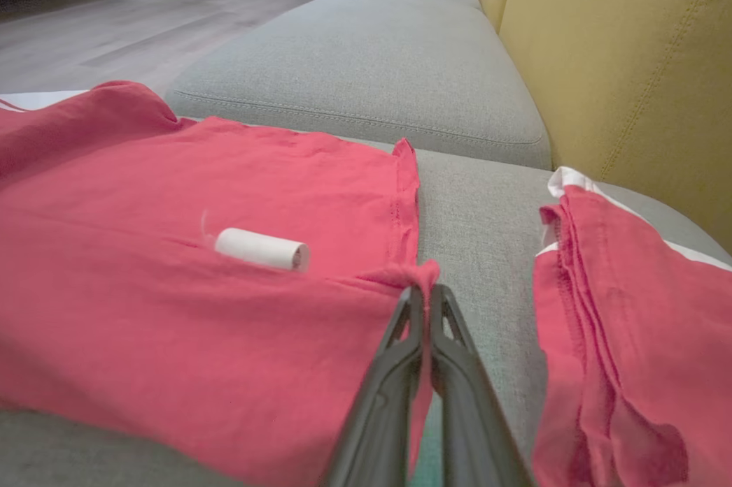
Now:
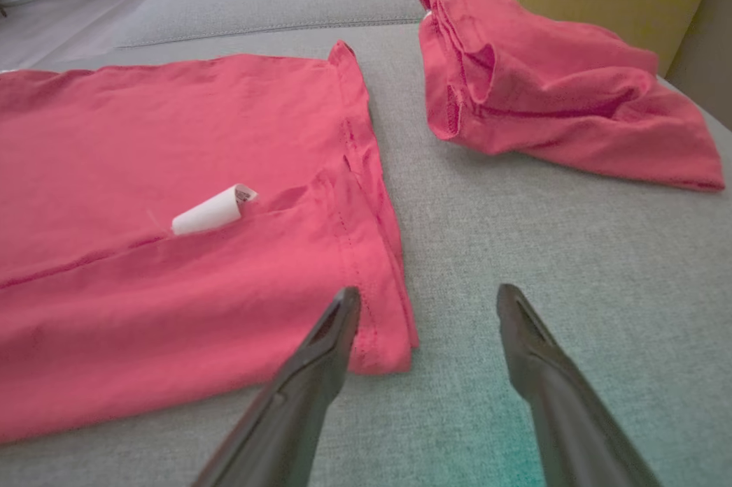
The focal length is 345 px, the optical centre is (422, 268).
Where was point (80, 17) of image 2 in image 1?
[173, 17]
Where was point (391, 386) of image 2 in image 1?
out of view
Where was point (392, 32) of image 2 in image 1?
[480, 189]
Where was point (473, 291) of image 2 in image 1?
out of view
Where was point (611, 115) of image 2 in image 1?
out of view
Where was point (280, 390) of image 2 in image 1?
on the gripper
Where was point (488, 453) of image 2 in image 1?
out of view
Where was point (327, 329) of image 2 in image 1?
on the gripper
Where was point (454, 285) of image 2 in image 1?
out of view
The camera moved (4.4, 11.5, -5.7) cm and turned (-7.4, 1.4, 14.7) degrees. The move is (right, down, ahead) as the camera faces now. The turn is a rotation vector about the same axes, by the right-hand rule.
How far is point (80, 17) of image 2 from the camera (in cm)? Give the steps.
In image 1: (173, 17)
Lens distortion: too large to triangulate
Estimated depth: about 171.2 cm
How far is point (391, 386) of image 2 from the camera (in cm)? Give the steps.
In image 1: out of view, so can't triangulate
Estimated depth: about 12.0 cm
